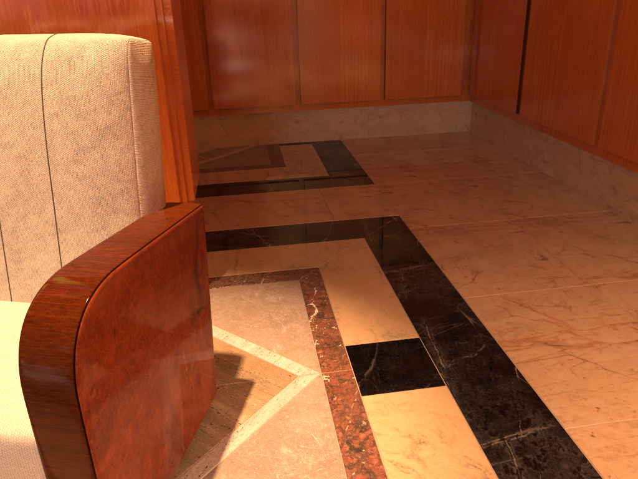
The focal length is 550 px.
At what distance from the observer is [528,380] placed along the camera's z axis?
1.56 metres

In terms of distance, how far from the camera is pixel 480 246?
2391mm

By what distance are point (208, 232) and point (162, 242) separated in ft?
4.94

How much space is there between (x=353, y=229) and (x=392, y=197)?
1.60ft

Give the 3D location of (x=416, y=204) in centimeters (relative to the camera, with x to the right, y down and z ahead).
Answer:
(51, -7, 288)

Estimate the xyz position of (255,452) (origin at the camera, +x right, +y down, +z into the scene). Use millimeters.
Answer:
(-156, 572, 1345)

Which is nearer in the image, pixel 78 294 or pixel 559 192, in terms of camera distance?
pixel 78 294

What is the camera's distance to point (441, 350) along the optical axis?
1703 mm

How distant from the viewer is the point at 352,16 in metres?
3.86

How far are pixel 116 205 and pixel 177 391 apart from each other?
17.2 inches

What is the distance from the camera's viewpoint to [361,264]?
2260mm

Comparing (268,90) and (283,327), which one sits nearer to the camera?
(283,327)

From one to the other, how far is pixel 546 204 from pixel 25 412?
2.54m

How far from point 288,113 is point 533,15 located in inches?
69.5

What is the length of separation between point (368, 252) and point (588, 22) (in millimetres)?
1599

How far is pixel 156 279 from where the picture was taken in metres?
1.11

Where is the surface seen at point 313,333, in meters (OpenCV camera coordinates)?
(-0.02, 0.38, 1.81)

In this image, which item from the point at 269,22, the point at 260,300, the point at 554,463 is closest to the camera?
the point at 554,463

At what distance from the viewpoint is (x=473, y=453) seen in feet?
4.33

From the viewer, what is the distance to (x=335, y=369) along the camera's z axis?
1633 millimetres

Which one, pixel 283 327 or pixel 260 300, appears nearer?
pixel 283 327

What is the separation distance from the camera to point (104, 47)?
1159 mm

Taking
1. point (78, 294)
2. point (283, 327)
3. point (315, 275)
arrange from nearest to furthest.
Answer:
1. point (78, 294)
2. point (283, 327)
3. point (315, 275)
